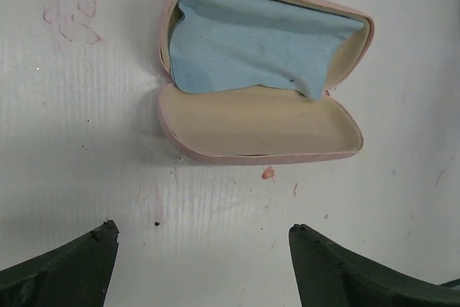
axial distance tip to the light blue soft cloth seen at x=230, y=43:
12.1 cm
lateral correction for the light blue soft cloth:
right by 1.5 cm
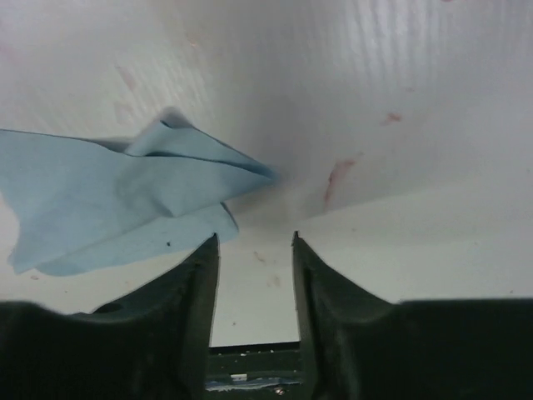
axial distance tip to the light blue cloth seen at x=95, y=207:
2.2 cm
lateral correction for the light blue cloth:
left by 8.0 cm
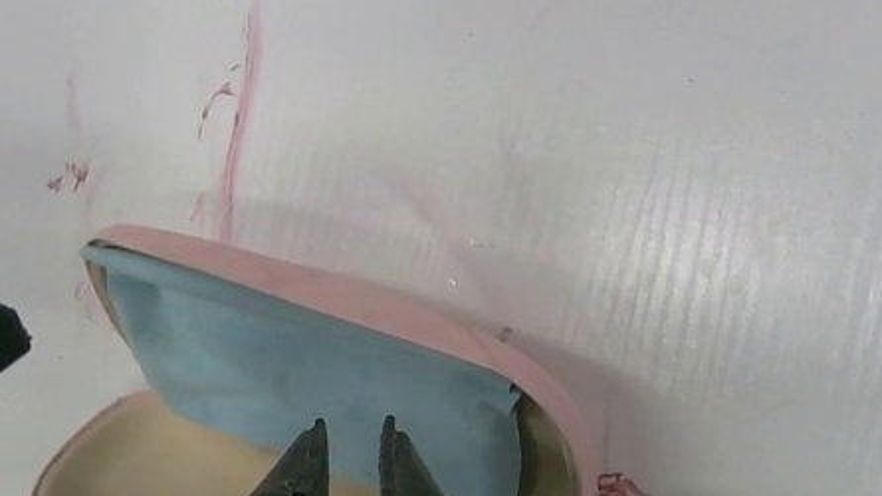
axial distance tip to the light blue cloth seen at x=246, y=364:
5.6 cm
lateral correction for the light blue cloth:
left by 3.2 cm
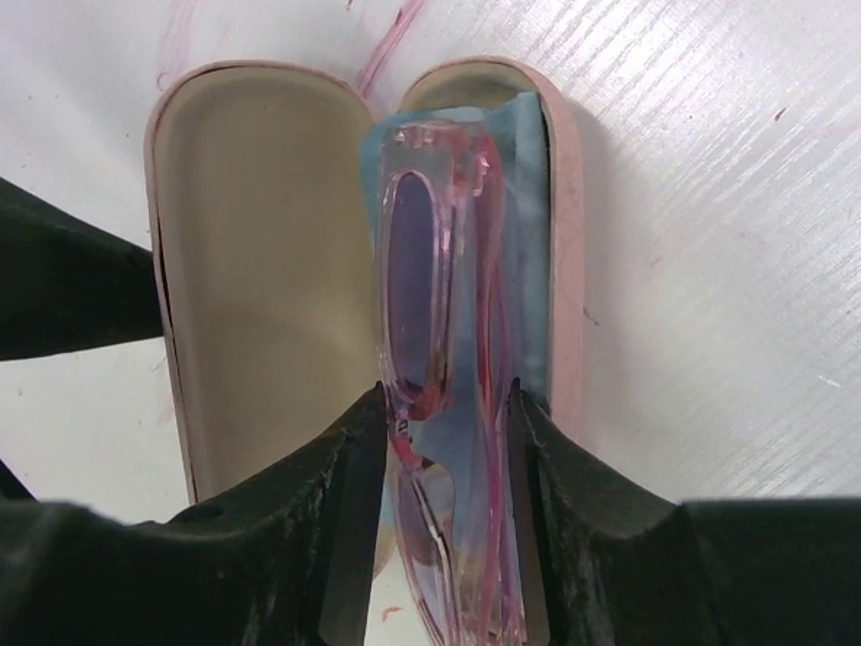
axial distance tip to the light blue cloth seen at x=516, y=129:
3.2 cm
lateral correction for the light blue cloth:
right by 1.6 cm
